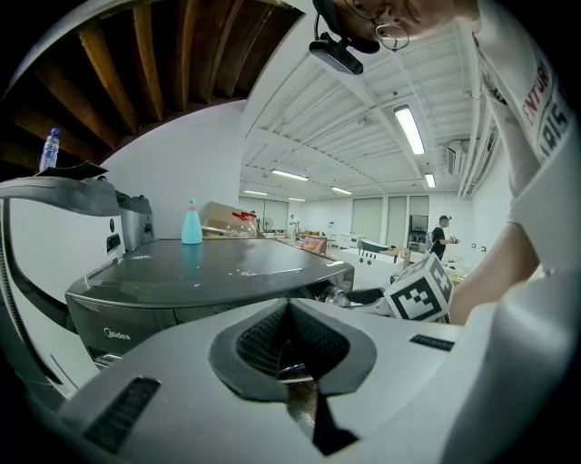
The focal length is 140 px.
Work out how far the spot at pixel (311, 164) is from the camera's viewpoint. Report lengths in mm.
~3511 millimeters

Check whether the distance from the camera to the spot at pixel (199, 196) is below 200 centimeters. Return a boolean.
True

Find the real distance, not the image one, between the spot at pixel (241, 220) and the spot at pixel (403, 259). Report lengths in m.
~3.504 meters

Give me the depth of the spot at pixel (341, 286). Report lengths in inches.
~12.2 inches

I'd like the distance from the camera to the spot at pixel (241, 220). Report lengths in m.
~0.961 meters

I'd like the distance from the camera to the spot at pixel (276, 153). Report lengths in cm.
~304.0 centimeters

